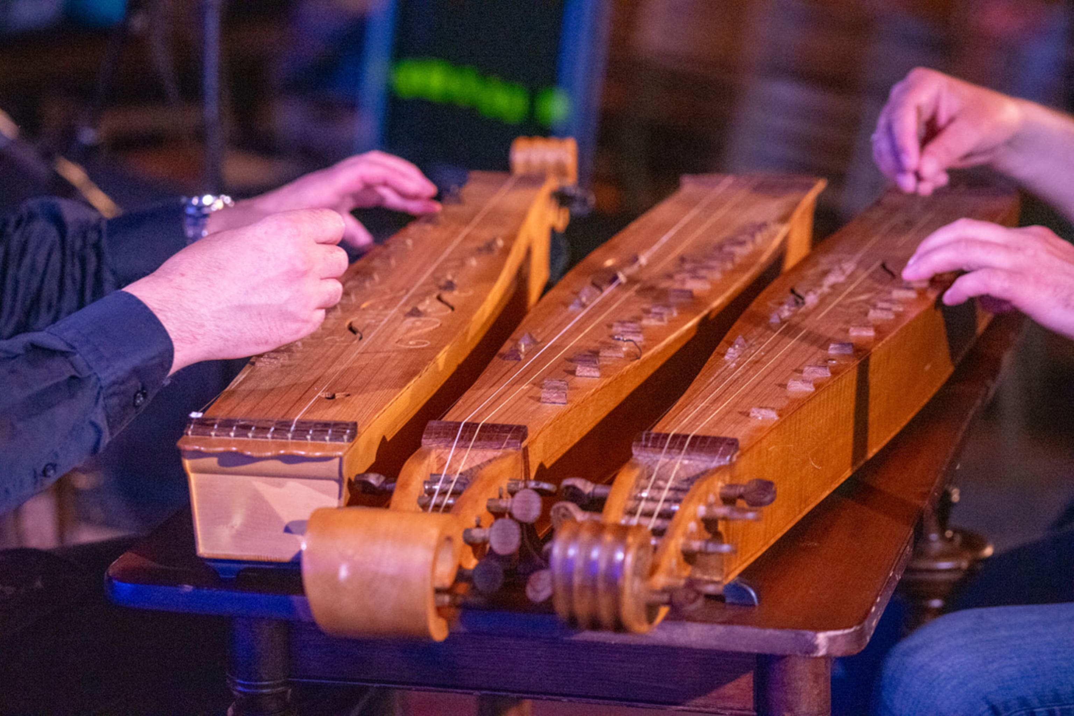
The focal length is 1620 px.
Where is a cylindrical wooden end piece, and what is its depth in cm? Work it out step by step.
Pixel: (379, 570)
Edge pixels: (302, 570), (456, 570)
Size in the image = 456 - 302 = 154 px
Real size: about 9.8 cm
Depth = focal length * real size / size in the image = 1620 * 9.8 / 154 = 103.1 cm
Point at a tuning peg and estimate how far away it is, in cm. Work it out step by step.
Pixel: (725, 513)
Edge pixels: (697, 512), (759, 514)
Size in the image = sqrt((759 - 697)^2 + (514 - 512)^2) = 62 px
Real size: about 4.1 cm
Depth = focal length * real size / size in the image = 1620 * 4.1 / 62 = 107.1 cm
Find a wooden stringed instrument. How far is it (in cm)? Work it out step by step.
Pixel: (551, 402)
Edge pixels: (323, 626), (817, 179)
Size in the image = sqrt((817 - 323)^2 + (626 - 179)^2) = 666 px
Real size: about 49.9 cm
Depth = focal length * real size / size in the image = 1620 * 49.9 / 666 = 121.4 cm
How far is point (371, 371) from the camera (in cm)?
123.2
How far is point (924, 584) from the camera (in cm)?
151.6
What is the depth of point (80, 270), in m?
1.55
